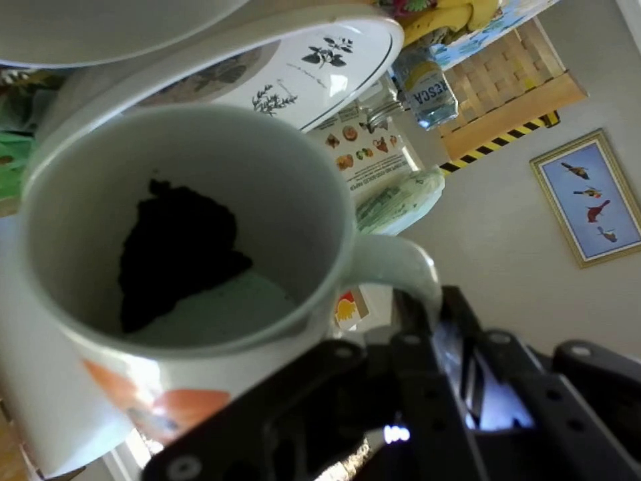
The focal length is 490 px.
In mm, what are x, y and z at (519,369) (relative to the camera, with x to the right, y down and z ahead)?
(40, 26, 98)

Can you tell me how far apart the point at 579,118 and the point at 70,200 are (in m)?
2.150

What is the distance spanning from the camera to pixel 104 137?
15.4cm

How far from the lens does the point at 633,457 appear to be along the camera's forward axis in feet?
0.233

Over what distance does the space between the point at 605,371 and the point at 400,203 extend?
45.1 cm

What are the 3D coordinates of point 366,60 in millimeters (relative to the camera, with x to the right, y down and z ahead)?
(39, -152, 412)

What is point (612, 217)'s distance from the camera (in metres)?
1.887

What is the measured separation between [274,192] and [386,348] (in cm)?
8.2

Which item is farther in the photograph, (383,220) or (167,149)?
(383,220)

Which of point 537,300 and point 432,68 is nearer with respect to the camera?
point 432,68

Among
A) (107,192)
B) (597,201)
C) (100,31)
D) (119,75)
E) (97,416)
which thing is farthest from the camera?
(597,201)

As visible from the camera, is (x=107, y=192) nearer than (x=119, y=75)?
Yes

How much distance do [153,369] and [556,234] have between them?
2105 millimetres

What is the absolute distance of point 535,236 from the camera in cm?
199.9

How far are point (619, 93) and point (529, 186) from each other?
0.492m

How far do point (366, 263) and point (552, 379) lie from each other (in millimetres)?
68

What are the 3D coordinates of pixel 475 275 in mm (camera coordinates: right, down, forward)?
(680, 154, 2116)

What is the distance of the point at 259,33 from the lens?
0.253 meters

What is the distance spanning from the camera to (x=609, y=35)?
1944 millimetres

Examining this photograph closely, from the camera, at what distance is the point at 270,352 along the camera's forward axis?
127 millimetres

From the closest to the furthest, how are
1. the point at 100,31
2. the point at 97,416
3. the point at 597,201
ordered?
the point at 100,31
the point at 97,416
the point at 597,201

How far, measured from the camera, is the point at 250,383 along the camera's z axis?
13.4 cm

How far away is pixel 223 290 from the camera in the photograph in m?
0.207
